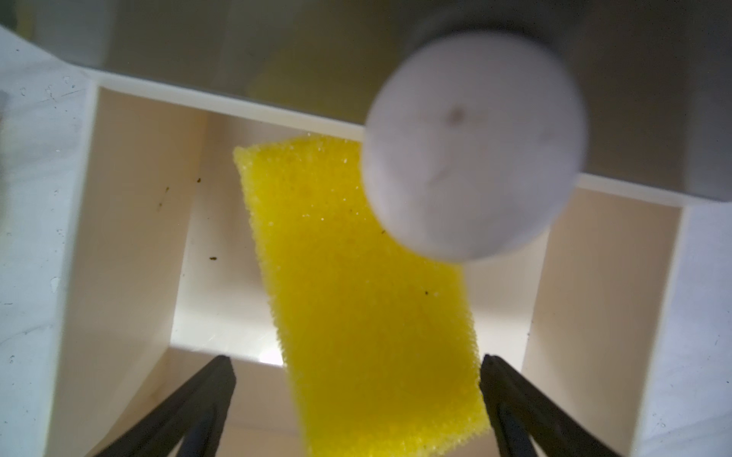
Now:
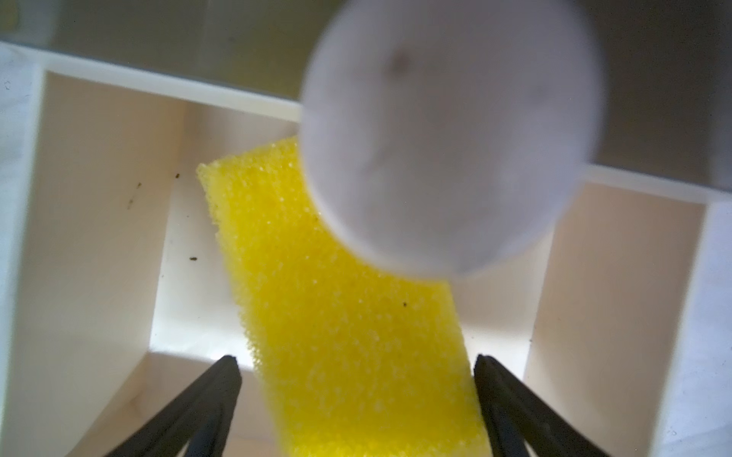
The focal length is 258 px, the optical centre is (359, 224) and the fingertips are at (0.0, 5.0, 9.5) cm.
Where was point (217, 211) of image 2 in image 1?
[253, 197]
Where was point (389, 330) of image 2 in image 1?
[412, 317]
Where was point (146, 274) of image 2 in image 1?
[169, 273]
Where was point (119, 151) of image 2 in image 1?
[152, 158]
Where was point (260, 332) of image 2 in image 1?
[290, 320]
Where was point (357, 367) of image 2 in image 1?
[382, 353]
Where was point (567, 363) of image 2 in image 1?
[563, 353]
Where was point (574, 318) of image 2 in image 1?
[568, 311]
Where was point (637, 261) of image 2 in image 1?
[623, 258]
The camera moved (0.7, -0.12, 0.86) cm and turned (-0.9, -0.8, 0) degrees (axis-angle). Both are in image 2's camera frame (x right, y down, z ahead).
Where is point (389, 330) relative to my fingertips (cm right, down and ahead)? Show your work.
In image 1: (412, 317)
Lens distortion: small, but non-square pixels can throw off triangulation
Depth by eye ≈ 8.1 cm
Right of the camera ≈ 0.9 cm
Down from the camera ≈ 3.1 cm
Offset = (right, down, depth) - fingertips = (0.9, 3.1, 8.1) - (0.0, 5.0, 9.5) = (0.9, -1.9, -1.4) cm
Between the fingers? no
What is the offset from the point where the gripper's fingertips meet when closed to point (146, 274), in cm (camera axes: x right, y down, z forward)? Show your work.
In image 1: (169, 273)
Lens distortion: small
Corrected for the turn = (169, 273) rotated by (0.9, 0.8, 0) degrees = (175, 268)
Disparity in x = 175 - 146 = 29 px
Pixels from centre = 175 - 359 = -184 px
Depth = (focal length · move right - pixels from centre · move ahead) / disparity = (258 · 0.7 - (-184) · 0.86) / 29 = (180.6 - (-158.24)) / 29 = 338.84 / 29 = 11.7 cm
Right of the camera ≈ -9.7 cm
Down from the camera ≈ 2.1 cm
Offset = (right, down, depth) - fingertips = (-9.7, 2.1, 11.7) - (0.0, 5.0, 9.5) = (-9.7, -2.9, 2.2) cm
Between the fingers? no
